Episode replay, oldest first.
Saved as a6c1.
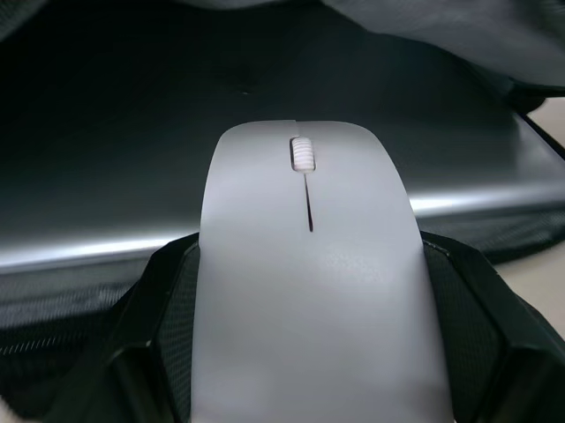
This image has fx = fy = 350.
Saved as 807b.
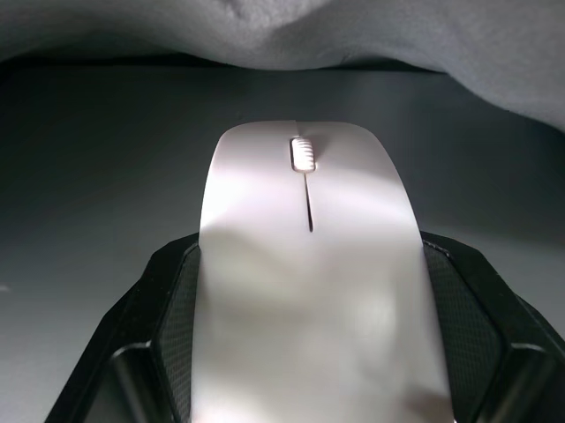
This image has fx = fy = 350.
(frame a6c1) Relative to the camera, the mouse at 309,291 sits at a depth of 7.6 centimetres.
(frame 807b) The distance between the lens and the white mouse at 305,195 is 8.6 centimetres.
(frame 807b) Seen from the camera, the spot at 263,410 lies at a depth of 6.8 centimetres.
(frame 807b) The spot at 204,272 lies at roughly 7.7 centimetres from the camera.
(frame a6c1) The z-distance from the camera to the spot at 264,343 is 7.2 centimetres.
